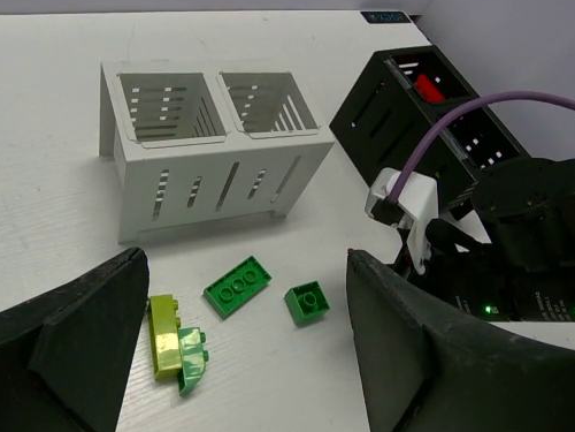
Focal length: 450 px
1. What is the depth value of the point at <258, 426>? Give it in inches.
15.3 in.
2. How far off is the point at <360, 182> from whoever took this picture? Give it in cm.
Close to 58.5 cm.
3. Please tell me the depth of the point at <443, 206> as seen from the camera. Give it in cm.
About 49.7 cm.
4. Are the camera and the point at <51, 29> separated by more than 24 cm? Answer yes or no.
Yes
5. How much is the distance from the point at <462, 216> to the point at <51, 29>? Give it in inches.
Straight line: 22.6 in.
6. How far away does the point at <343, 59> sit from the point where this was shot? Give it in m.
It's about 0.716 m away.
